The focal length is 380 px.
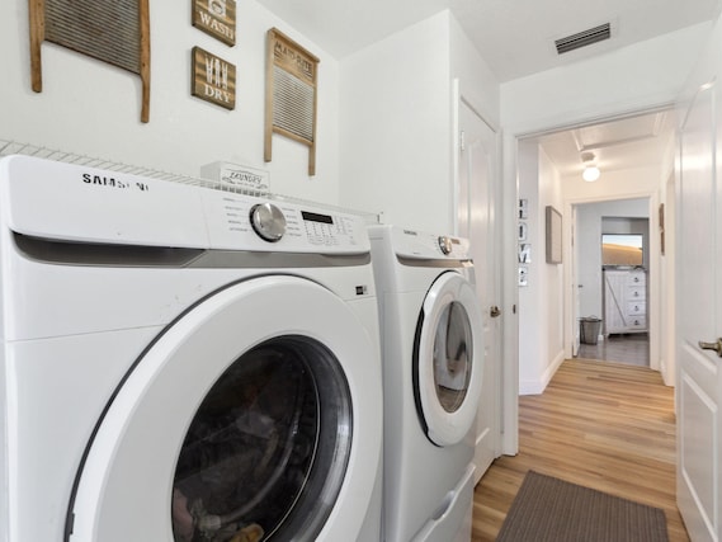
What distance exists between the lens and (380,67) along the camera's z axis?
2026 mm

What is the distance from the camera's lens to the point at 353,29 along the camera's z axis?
75.9 inches

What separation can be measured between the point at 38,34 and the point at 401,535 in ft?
5.53

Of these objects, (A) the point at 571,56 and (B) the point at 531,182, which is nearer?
(A) the point at 571,56

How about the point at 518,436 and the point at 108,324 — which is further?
the point at 518,436

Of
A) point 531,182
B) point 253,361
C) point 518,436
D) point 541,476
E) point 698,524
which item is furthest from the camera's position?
point 531,182

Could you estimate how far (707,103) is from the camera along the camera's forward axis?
1384 mm

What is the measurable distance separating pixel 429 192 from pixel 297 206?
125cm

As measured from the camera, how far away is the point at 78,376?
0.40 meters

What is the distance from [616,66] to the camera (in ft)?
6.89

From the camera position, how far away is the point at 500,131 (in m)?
2.43

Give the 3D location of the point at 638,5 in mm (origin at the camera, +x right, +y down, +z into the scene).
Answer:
(1279, -1223, 1766)

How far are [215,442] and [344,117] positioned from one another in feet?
6.39

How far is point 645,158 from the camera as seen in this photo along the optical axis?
4021mm

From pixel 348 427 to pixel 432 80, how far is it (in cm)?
169

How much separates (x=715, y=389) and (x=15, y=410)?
5.93ft

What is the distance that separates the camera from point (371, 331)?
0.84m

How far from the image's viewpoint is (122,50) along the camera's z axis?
4.11 ft

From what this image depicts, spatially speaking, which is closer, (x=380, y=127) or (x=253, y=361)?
(x=253, y=361)

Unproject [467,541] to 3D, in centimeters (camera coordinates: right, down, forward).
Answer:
(38, 97, 137)

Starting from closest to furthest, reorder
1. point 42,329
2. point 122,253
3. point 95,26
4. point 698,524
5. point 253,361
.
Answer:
point 42,329 → point 122,253 → point 253,361 → point 95,26 → point 698,524

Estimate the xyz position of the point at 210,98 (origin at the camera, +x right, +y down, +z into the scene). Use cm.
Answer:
(-61, -69, 150)

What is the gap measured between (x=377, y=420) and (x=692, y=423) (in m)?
1.59
